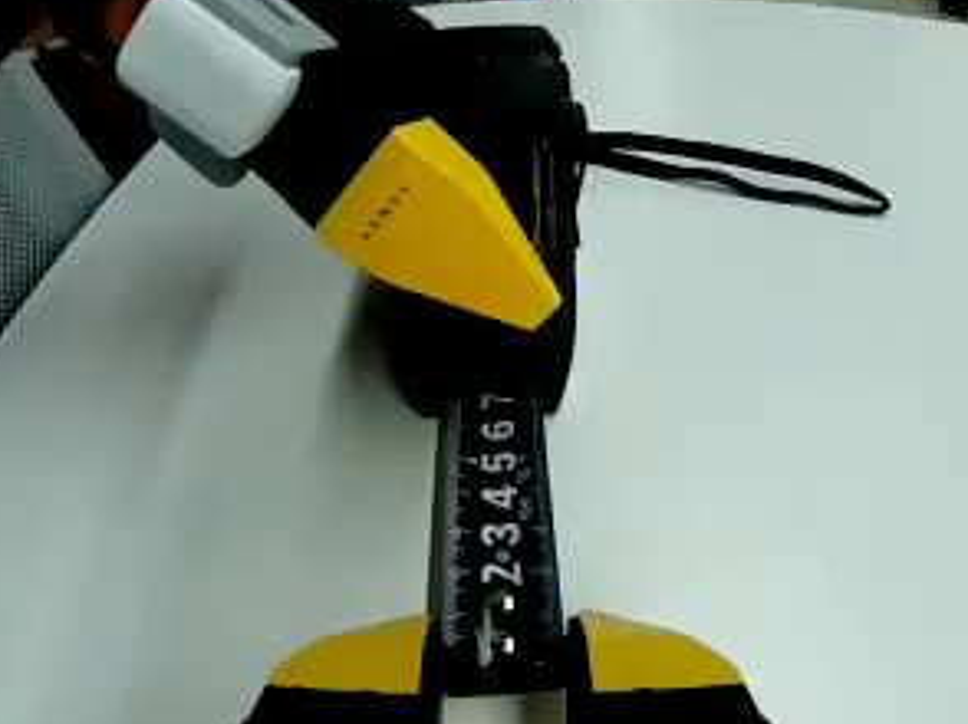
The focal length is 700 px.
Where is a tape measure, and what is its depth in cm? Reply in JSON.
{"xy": [495, 610], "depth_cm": 11.8}
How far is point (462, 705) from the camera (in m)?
0.12
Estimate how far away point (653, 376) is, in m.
0.19
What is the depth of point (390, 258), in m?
0.14
